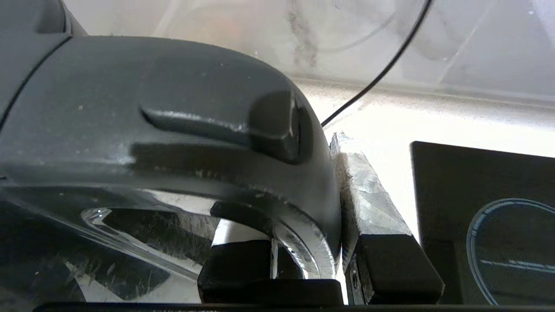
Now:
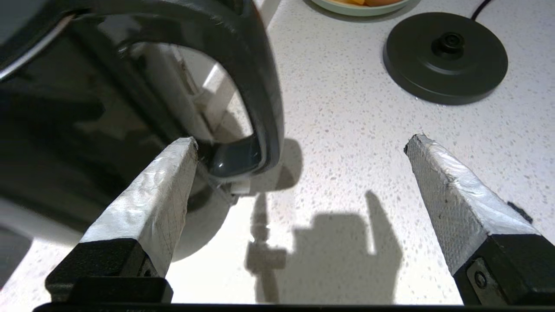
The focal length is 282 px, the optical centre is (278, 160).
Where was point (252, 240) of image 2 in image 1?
out of view
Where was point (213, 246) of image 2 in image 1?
out of view
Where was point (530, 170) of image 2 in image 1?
out of view
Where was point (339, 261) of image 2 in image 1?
out of view
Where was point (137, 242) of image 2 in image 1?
on the gripper
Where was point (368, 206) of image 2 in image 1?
out of view
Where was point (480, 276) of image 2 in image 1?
on the gripper
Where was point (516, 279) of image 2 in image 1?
on the gripper
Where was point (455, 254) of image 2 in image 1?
on the gripper
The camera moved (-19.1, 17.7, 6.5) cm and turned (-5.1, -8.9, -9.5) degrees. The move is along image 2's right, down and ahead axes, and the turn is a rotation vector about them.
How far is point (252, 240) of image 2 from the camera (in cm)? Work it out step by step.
Match in image 1: out of view, so can't triangulate
Depth ~ 27.0 cm
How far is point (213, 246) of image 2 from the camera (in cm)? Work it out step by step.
Match in image 1: out of view, so can't triangulate
Depth ~ 26.9 cm
